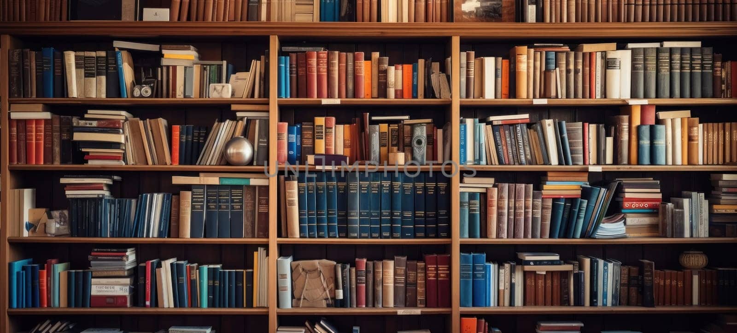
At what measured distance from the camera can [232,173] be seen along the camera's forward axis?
2.90 metres

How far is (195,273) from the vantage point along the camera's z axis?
283cm

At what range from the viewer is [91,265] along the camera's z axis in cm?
281

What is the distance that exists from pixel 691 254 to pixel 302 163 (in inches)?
91.5

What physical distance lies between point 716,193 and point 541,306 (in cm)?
121

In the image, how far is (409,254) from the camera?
3084 mm

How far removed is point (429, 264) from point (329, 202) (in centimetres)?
67

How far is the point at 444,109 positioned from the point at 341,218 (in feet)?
3.04

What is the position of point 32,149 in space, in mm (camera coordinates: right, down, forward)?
(-1898, -95, 2803)

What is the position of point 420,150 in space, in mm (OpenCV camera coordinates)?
(298, -91, 2828)

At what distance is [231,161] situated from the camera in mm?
2756

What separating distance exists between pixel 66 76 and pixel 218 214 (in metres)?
1.17

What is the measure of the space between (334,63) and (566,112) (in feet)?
4.81

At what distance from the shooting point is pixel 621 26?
108 inches

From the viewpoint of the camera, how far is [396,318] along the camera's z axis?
3055 mm

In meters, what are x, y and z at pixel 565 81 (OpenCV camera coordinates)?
(1.13, -0.48, 2.83)

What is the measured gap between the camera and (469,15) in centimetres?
285

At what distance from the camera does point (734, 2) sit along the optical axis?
278cm
